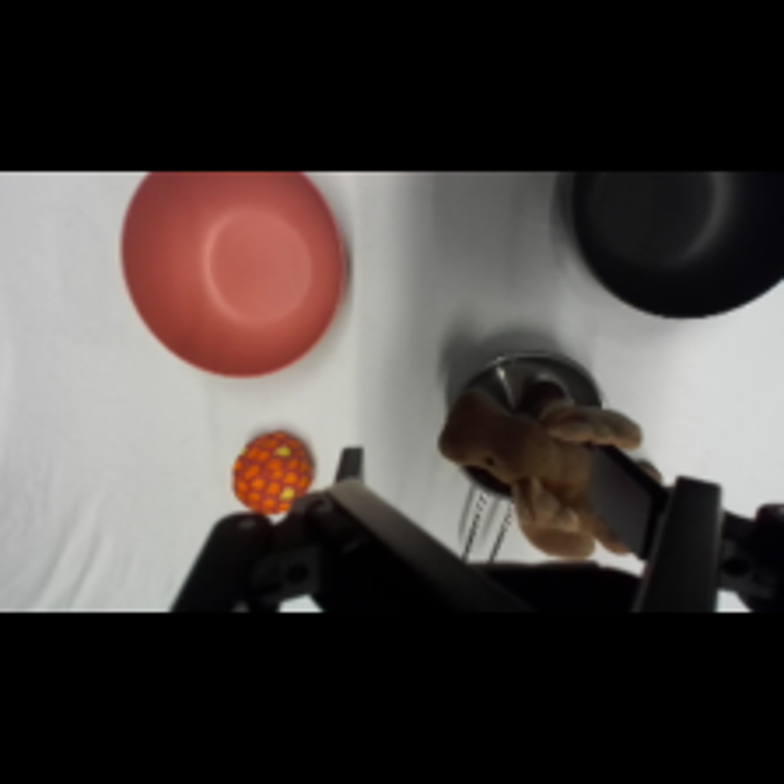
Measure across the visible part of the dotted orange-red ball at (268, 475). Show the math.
Real size ≈ 7.4 cm
Edge pixels: (243, 502), (302, 442)
Size in the image = sqrt((302 - 243)^2 + (502 - 442)^2) = 84 px
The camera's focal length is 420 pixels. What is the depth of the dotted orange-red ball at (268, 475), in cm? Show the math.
Depth = focal length * real size / size in the image = 420 * 7.4 / 84 = 37.0 cm
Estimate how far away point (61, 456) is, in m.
0.439
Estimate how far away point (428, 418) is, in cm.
40.9
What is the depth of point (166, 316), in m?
0.351
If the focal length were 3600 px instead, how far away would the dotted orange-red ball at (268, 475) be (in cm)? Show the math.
Depth = focal length * real size / size in the image = 3600 * 7.4 / 84 = 317.1 cm
